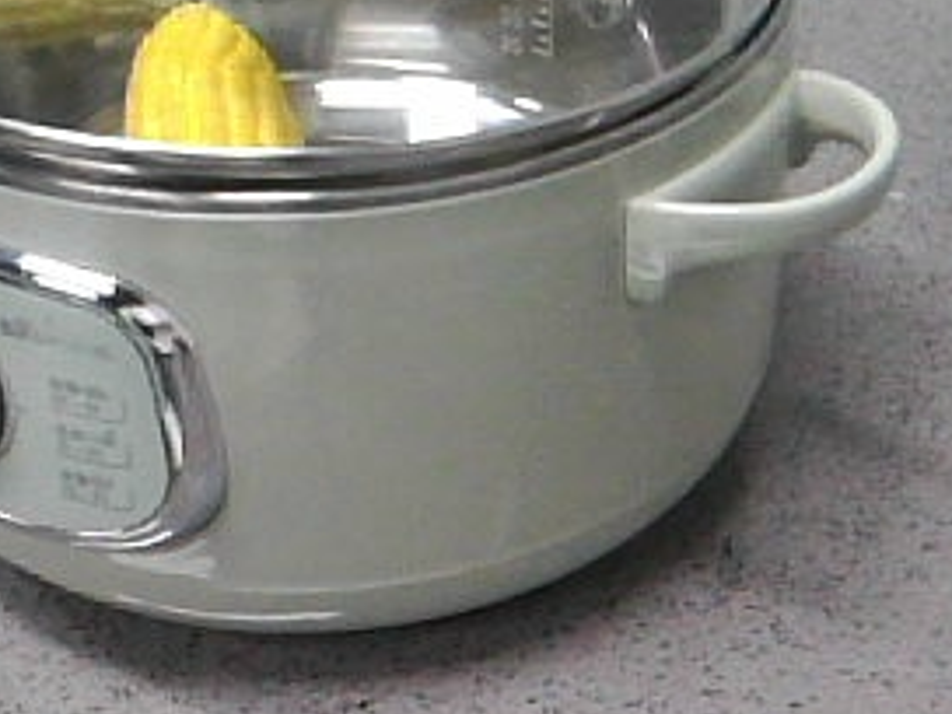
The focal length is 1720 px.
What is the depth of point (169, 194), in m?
0.33
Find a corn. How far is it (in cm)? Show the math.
Position in the image: (201, 78)
Edge pixels: (131, 75), (278, 75)
Size in the image = 278 - 131 = 147 px
Real size ≈ 3.9 cm
Depth = focal length × real size / size in the image = 1720 × 3.9 / 147 = 45.6 cm
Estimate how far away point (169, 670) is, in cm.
42.1
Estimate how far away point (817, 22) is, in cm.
68.4
